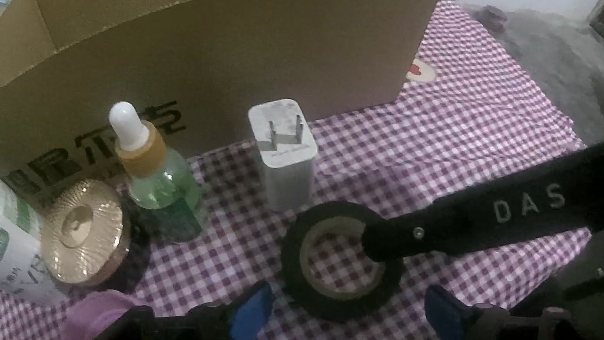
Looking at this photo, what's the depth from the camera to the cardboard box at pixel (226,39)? 12.3 cm
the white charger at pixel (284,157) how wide 2.6 cm
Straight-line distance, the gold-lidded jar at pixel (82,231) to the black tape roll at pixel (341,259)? 13.2 cm
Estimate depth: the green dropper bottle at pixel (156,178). 11.4 cm
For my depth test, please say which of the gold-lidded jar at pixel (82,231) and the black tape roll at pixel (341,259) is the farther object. the black tape roll
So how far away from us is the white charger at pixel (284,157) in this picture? 14.1 cm
